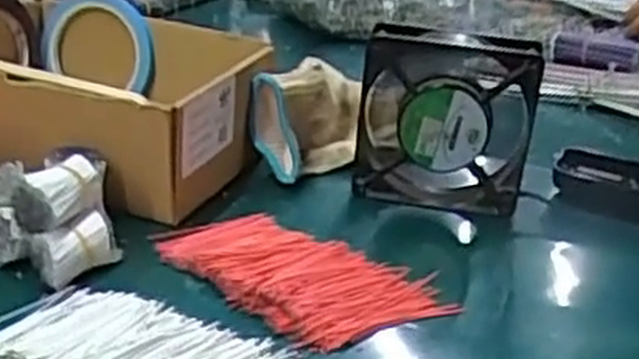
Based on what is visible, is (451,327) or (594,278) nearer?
(451,327)

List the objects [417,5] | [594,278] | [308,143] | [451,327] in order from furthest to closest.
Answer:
1. [417,5]
2. [308,143]
3. [594,278]
4. [451,327]

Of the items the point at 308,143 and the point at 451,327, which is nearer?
the point at 451,327

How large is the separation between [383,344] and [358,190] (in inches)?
7.81

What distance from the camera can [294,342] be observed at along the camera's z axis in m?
0.484

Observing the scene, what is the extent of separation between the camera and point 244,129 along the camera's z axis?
67.1 cm

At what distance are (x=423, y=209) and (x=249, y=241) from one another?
0.498 feet

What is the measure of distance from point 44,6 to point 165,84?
0.127m

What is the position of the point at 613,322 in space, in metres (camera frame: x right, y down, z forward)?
(0.173, 0.084, 0.539)

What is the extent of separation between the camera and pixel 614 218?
25.91 inches

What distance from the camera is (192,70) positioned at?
31.68 inches

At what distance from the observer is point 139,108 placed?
57.5 cm

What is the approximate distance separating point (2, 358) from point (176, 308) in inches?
3.71

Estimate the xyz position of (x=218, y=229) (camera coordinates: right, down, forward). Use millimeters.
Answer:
(-65, 32, 589)

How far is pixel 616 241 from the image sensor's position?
63.4 cm

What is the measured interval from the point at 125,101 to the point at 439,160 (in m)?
0.221

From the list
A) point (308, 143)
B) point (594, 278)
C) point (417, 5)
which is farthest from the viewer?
point (417, 5)

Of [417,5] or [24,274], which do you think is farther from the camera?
[417,5]

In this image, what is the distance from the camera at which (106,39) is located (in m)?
0.763

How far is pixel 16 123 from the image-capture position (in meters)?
0.629

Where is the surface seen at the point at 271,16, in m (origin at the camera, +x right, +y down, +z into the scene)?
(-0.064, -0.212, 1.241)

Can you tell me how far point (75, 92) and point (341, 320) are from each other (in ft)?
0.746

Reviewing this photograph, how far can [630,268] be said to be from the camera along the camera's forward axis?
0.602 meters
